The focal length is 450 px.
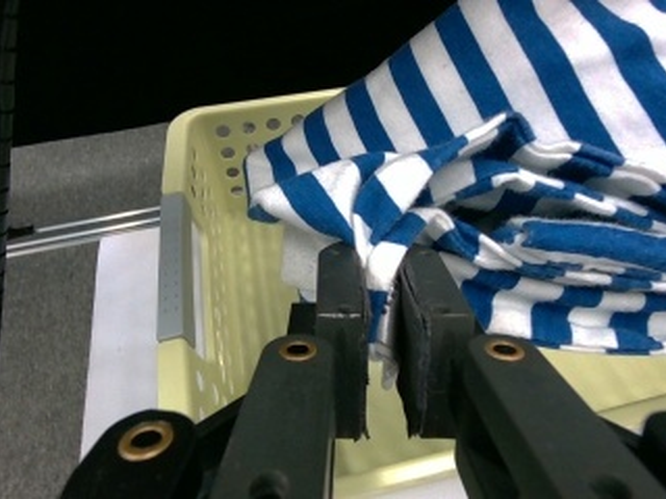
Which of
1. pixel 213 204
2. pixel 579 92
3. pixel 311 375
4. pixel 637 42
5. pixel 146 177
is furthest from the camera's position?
pixel 146 177

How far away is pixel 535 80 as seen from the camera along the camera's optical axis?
131mm

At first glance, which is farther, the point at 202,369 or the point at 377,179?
the point at 202,369

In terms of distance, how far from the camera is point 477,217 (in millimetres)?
115

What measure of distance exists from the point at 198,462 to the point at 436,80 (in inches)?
5.04

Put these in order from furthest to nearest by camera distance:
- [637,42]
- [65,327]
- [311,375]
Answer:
[65,327]
[637,42]
[311,375]

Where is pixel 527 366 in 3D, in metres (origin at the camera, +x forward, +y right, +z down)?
(0.065, 0.028, 0.017)

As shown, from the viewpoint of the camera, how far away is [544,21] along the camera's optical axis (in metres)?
0.128

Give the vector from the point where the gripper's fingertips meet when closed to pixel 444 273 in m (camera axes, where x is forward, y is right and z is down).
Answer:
(-0.024, 0.012, -0.002)

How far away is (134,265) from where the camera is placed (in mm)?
296

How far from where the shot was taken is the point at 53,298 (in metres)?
1.079

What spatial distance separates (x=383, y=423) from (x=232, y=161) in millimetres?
178

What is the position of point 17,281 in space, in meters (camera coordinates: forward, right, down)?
(1.115, -0.779, 0.080)

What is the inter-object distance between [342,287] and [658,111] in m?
0.080

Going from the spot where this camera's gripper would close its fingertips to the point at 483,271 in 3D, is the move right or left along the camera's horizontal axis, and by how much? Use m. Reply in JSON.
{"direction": "right", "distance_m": 0.028}

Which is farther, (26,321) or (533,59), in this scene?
(26,321)

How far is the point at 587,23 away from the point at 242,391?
0.213 m

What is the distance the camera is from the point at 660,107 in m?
0.097

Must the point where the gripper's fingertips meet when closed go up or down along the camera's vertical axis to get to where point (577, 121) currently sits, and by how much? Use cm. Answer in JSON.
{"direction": "up", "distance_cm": 3.7}

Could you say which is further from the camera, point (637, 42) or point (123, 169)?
point (123, 169)

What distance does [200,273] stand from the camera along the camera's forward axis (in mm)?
220

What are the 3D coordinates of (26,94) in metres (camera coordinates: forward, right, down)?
(1.161, -0.791, -0.400)

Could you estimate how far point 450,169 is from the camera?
0.108 m

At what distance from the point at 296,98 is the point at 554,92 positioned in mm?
168

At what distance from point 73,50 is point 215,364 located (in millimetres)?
1178

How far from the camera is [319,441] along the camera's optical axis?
52 mm

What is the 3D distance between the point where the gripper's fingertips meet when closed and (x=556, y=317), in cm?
5.0
